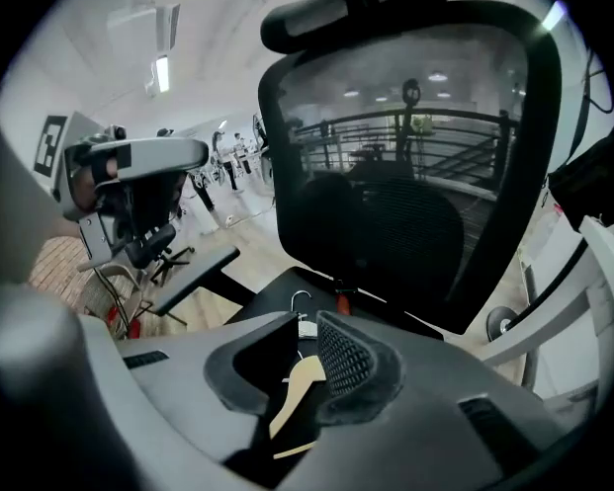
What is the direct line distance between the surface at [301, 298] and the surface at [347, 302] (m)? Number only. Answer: 0.126
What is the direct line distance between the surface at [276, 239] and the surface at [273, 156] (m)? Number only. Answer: 1.255
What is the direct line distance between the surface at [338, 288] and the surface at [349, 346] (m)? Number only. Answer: 0.336
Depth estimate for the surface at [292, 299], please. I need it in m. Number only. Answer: 0.407
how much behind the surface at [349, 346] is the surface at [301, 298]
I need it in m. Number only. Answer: 0.335
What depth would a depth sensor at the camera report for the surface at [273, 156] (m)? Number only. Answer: 0.314
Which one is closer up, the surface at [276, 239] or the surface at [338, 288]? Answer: surface at [338, 288]
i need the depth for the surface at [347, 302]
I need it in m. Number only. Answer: 0.361
